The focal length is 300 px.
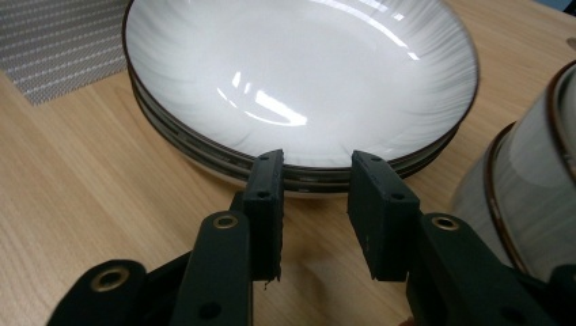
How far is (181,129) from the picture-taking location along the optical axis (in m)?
0.11

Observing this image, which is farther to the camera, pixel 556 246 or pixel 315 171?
pixel 315 171

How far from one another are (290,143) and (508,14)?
0.35 meters

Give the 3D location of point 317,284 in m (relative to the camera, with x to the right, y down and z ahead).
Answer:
(0.013, 0.052, 0.124)

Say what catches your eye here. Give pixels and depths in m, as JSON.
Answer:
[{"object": "stacked rims", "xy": [299, 69], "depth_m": 0.194}]

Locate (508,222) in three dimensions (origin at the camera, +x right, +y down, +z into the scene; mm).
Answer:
(57, 15, 75)

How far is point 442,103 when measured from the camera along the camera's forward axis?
16.6 centimetres

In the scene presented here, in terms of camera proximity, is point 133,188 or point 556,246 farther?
point 133,188

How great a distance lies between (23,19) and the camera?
0.21 metres

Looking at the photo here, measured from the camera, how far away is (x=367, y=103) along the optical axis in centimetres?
18.6

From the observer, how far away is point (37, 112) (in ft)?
0.53

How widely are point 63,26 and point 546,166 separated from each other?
283 millimetres

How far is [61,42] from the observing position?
20.1cm

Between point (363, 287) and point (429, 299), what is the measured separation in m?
0.07

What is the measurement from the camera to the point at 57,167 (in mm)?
142

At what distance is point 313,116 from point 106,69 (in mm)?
137

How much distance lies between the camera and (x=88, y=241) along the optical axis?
0.12 meters

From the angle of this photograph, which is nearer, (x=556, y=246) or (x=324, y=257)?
(x=556, y=246)
